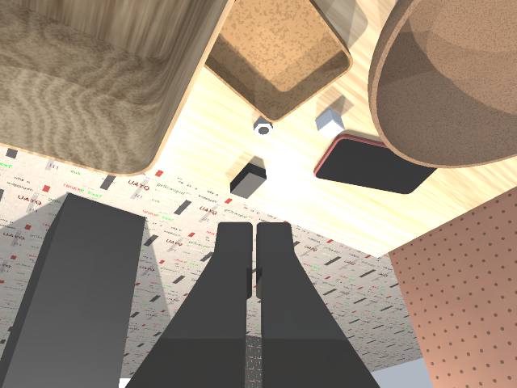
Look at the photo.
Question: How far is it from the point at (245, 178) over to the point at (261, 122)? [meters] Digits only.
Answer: 0.08

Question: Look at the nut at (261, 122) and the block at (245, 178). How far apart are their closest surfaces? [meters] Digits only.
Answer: 0.05

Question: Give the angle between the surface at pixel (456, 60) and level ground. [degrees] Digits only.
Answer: 0

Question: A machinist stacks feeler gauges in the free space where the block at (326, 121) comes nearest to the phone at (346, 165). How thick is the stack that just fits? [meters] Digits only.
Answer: 0.02

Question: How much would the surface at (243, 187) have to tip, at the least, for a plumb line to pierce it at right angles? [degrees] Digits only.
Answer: 1

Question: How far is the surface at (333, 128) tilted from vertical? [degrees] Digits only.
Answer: 90

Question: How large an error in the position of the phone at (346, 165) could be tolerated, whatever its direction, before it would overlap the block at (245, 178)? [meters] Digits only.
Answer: 0.06

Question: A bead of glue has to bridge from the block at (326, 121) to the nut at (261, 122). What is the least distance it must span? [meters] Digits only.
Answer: 0.05

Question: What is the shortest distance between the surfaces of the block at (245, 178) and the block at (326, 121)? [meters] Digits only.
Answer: 0.10

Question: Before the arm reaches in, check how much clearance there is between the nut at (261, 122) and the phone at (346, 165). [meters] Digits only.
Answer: 0.08

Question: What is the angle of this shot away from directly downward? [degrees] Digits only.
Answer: 52

